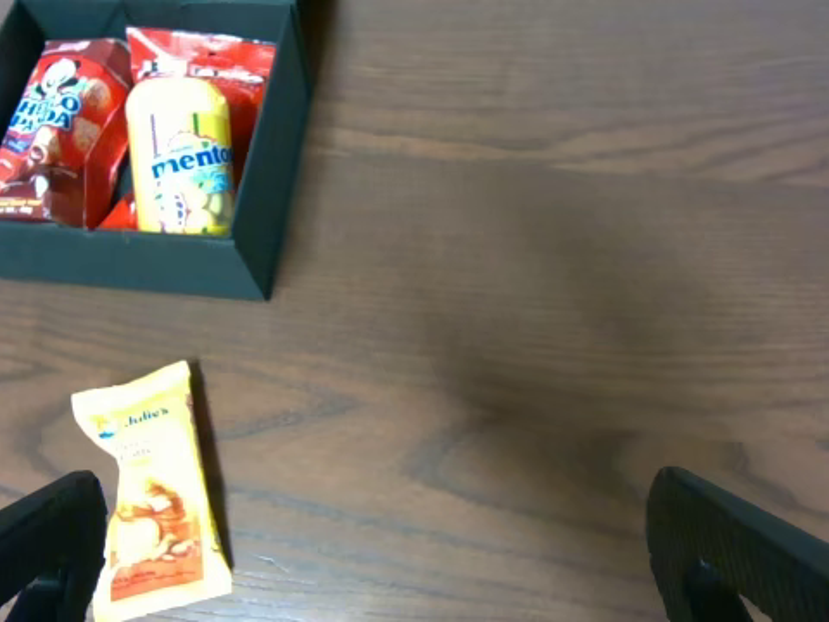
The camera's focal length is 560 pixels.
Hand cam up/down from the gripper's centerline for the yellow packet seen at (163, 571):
down
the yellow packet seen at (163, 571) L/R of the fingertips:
left
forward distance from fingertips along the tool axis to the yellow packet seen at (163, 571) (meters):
0.128
